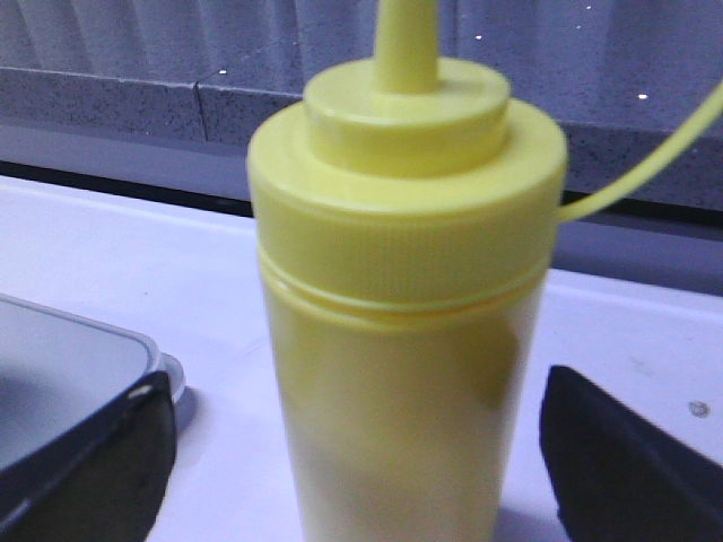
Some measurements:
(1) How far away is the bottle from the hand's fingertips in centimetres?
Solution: ~5.2 centimetres
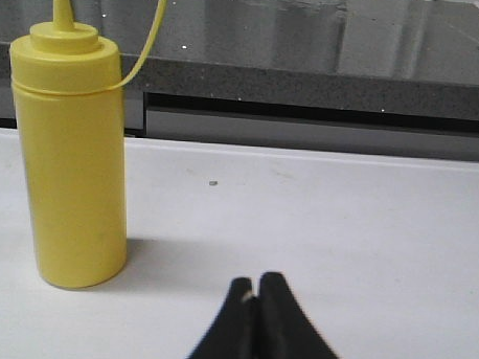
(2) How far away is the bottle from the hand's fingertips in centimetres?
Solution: ~22.1 centimetres
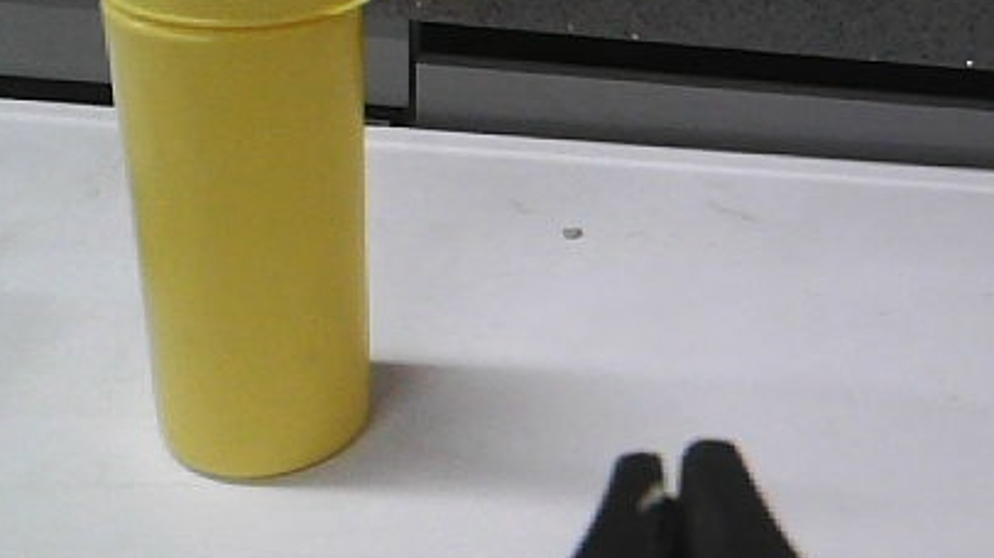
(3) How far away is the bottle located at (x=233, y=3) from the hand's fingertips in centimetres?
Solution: ~22.1 centimetres
